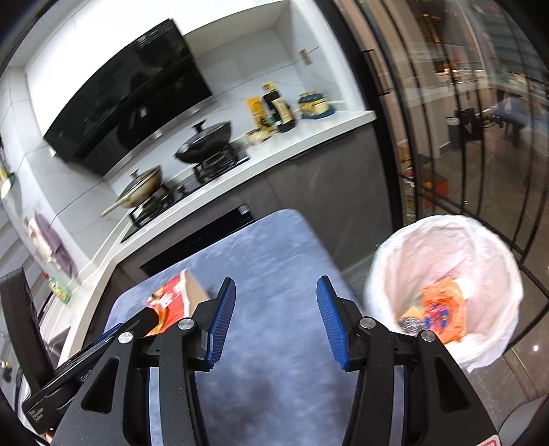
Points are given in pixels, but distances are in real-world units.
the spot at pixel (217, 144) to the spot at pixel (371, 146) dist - 26.8 in
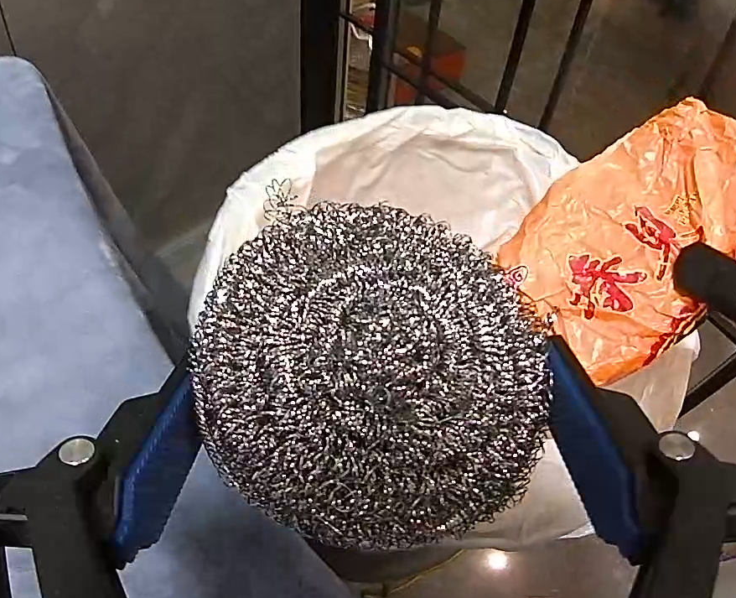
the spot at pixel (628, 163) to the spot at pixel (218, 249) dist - 7.3 in
